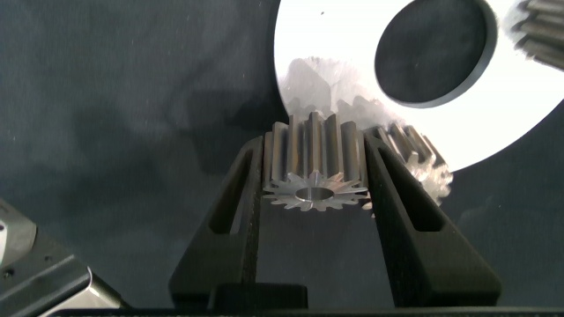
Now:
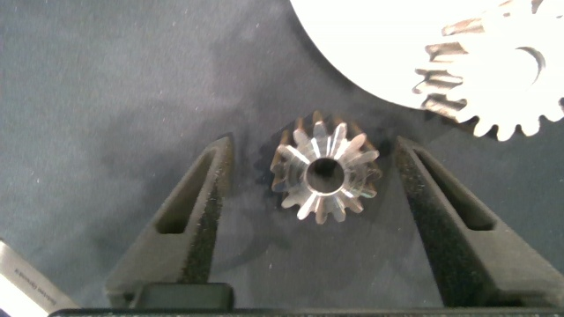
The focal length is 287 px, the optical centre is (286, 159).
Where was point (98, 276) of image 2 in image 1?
[66, 217]
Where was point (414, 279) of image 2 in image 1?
[313, 260]
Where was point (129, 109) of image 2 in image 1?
[114, 106]
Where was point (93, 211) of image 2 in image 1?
[68, 172]
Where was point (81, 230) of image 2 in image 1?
[54, 183]
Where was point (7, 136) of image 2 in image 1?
out of view
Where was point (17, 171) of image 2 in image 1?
out of view
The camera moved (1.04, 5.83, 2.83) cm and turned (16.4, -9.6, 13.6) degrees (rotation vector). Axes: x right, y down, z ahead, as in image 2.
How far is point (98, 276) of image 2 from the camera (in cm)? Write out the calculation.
Match in image 1: (66, 217)
Lens distortion: small
Corrected for the turn = (66, 217) rotated by (-16.4, 9.6, -13.6) degrees = (141, 346)
Parallax in y = 346 - 276 = 70 px
Pixels from centre = 346 - 159 = 187 px
Depth = (focal length · move down - pixels from centre · move ahead) / parallax = (287 · 5.83 - 187 · 2.83) / 70 = (1673.21 - 529.21) / 70 = 1144 / 70 = 16.3 cm
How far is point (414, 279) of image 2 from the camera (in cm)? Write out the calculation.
Match in image 1: (313, 260)
Lens distortion: small
Corrected for the turn = (313, 260) rotated by (-16.4, 9.6, -13.6) degrees = (411, 354)
Parallax in y = 354 - 279 = 75 px
Pixels from centre = 354 - 159 = 195 px
Depth = (focal length · move down - pixels from centre · move ahead) / parallax = (287 · 5.83 - 195 · 2.83) / 75 = (1673.21 - 551.85) / 75 = 1121.36 / 75 = 15.0 cm
